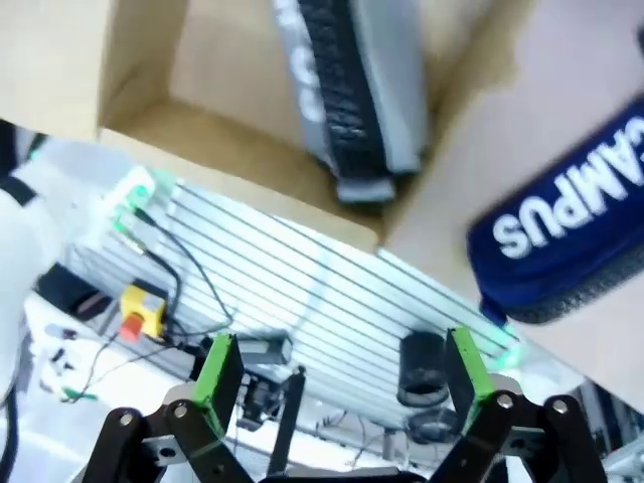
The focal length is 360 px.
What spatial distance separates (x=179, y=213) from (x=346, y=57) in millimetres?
429

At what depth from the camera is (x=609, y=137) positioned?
0.628ft

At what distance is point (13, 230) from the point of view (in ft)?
0.859

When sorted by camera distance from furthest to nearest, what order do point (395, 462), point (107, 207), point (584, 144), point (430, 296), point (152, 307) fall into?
point (395, 462), point (152, 307), point (430, 296), point (107, 207), point (584, 144)

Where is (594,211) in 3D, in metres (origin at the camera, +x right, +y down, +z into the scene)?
(0.184, -0.025, 0.199)

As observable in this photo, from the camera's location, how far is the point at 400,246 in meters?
0.299

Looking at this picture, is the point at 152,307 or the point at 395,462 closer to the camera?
the point at 152,307

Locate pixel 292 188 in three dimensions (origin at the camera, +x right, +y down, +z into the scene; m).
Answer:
(-0.017, -0.034, 0.201)

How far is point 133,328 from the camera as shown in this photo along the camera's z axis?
567mm

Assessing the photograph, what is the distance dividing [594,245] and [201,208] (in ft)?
1.505

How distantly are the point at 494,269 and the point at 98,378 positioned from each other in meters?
0.827

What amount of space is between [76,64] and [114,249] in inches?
19.31

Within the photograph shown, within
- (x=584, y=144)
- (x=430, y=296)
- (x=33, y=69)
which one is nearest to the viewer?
(x=33, y=69)

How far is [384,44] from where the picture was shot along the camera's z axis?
5.26 inches

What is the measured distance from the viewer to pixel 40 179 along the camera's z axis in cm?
29.7

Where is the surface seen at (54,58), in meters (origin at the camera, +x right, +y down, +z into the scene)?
(-0.152, -0.108, 0.147)

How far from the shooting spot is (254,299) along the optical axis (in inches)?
22.93

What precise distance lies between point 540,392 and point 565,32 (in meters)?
0.564

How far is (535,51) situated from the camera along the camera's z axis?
18.3cm

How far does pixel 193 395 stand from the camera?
0.099 meters

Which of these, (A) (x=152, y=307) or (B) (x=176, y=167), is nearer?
(B) (x=176, y=167)

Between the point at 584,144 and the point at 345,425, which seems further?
the point at 345,425

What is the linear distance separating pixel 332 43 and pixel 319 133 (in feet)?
0.156
